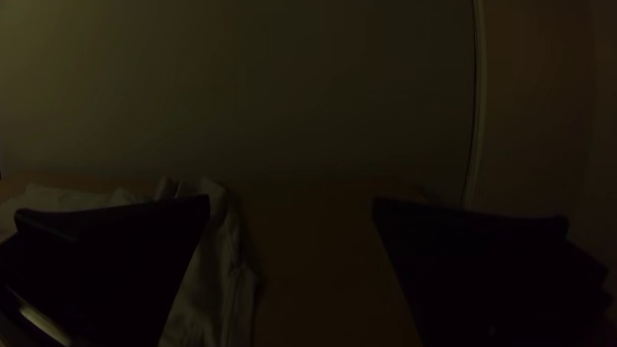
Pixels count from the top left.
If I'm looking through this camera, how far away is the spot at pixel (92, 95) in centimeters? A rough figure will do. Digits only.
49
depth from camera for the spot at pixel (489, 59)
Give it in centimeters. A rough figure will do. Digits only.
53
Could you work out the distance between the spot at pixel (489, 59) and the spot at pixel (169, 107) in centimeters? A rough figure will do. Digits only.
82
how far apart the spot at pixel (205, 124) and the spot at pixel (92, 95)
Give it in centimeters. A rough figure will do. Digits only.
35
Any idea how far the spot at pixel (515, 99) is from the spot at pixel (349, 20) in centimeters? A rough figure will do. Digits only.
47
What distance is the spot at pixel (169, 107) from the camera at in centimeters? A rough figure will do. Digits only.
52
